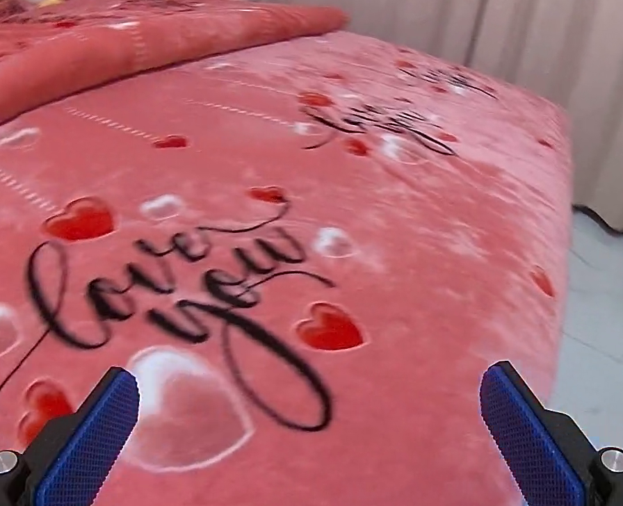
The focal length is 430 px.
**Give an estimate of the distance between the point at (317, 140) and the bed at (241, 212).**
25.7 cm

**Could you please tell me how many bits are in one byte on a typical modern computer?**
Eight bits

**Which sits in front relative to the camera, the point at (341, 486) or the bed at (241, 212)?**
the point at (341, 486)

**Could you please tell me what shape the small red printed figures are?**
Heart-shaped

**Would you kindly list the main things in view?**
Bed, bed cover, rolled fabric, pale floor, gripper fingers

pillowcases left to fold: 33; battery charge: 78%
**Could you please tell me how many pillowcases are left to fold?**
33 pillowcases

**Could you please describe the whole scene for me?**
A bed with a soft pinkish-red cover fills most of the view, decorated with red and white hearts and black cursive lettering that reads "love you". A rolled or folded piece of similar fabric lies across the upper left. A pale floor and light-coloured vertical folds, possibly a curtain, are visible on the right, and two gripper fingers show at the bottom edges.

